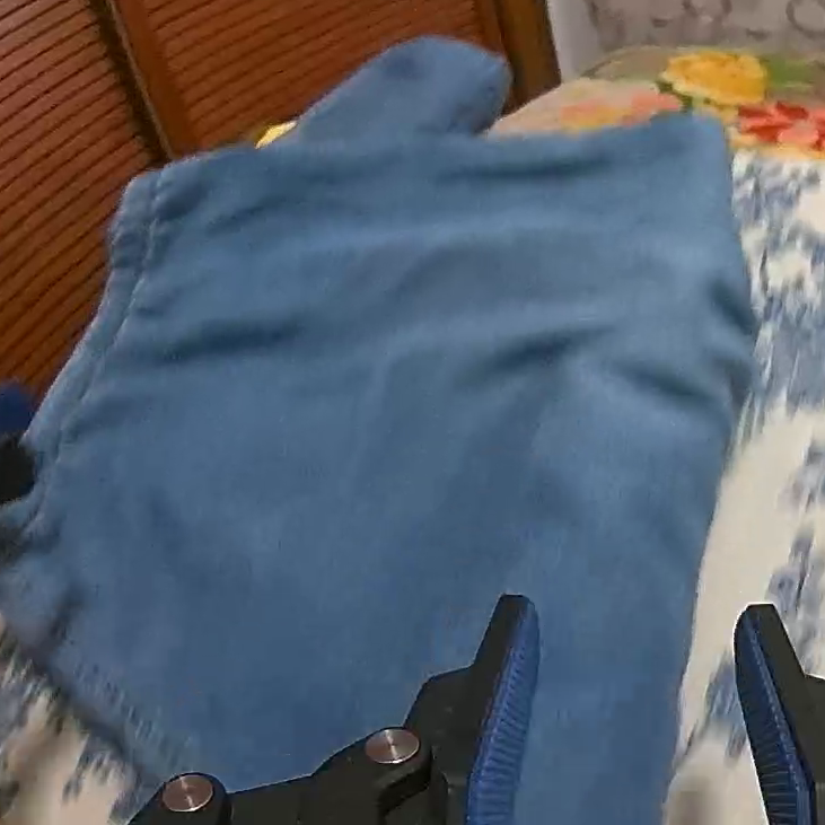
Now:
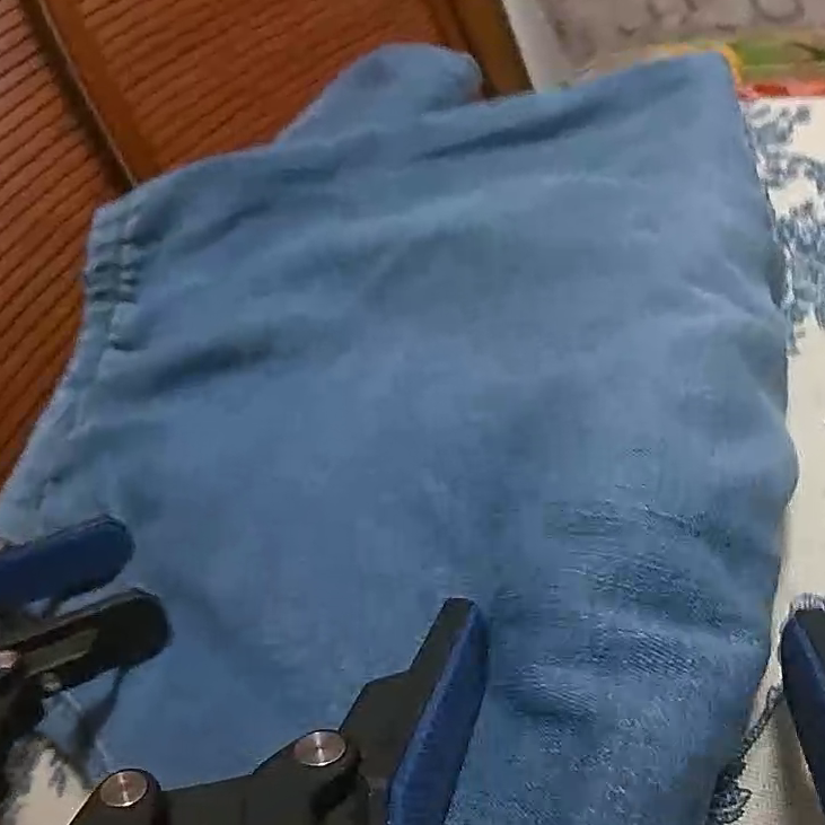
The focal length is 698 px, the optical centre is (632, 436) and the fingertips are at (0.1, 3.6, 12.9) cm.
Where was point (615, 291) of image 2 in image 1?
[599, 336]
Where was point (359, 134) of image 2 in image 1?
[385, 147]
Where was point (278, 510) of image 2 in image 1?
[274, 486]
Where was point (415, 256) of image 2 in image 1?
[422, 271]
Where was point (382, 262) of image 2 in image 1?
[391, 272]
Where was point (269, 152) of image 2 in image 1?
[297, 146]
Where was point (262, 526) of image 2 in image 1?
[259, 498]
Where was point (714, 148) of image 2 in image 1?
[707, 218]
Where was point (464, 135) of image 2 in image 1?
[481, 163]
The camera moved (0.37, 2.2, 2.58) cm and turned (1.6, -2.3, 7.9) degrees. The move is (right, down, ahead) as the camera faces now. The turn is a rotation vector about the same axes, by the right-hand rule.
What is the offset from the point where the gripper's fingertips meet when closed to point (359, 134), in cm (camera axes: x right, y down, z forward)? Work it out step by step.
Same point in image 1: (385, 147)
Lens distortion: too large to triangulate
Depth ≈ 24.6 cm
Right of the camera ≈ -11.0 cm
Down from the camera ≈ -12.1 cm
From the fingertips = (right, down, depth) - fingertips = (-11.0, -12.1, 24.6) - (0.1, 3.6, 12.9) = (-11.1, -15.7, 11.7) cm
Would closing now pinch that exact spot? no
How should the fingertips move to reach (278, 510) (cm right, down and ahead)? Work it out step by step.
Same point in image 1: (274, 486)
Lens distortion: too large to triangulate
Depth ≈ 15.8 cm
Right of the camera ≈ -8.9 cm
Down from the camera ≈ 1.9 cm
From the fingertips = (right, down, depth) - fingertips = (-8.9, 1.9, 15.8) - (0.1, 3.6, 12.9) = (-9.0, -1.7, 2.9) cm
Would closing now pinch that exact spot? no
